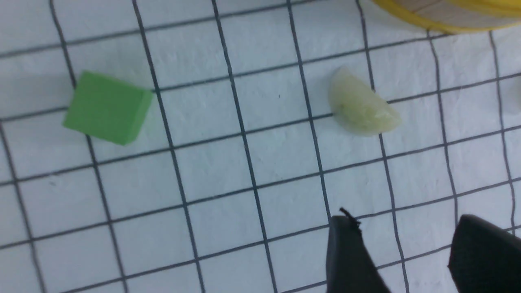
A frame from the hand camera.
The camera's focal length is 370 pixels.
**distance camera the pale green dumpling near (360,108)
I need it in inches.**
It's about 10.4 in away.

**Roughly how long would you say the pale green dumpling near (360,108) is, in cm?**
Somewhere around 5.5 cm.

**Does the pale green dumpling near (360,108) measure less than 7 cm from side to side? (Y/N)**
Y

